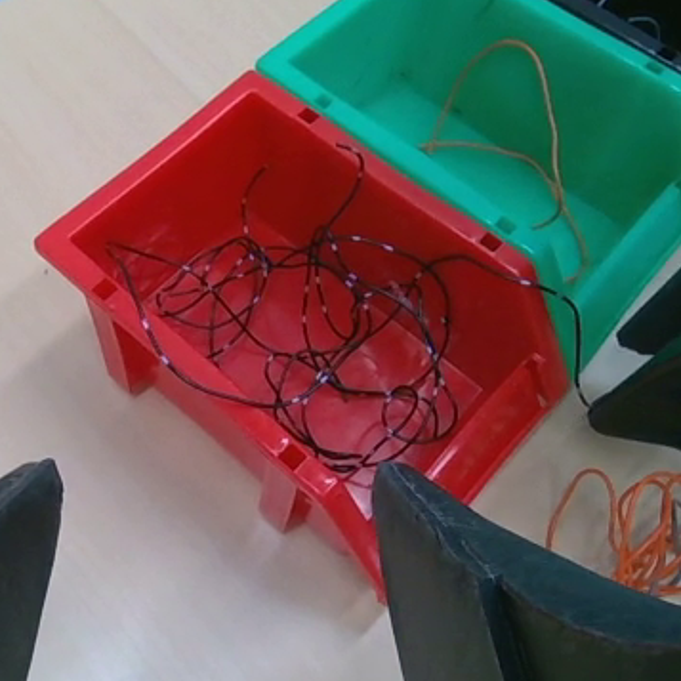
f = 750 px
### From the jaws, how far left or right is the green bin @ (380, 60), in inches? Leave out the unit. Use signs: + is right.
2.9

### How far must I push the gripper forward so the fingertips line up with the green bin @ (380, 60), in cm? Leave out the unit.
28.0

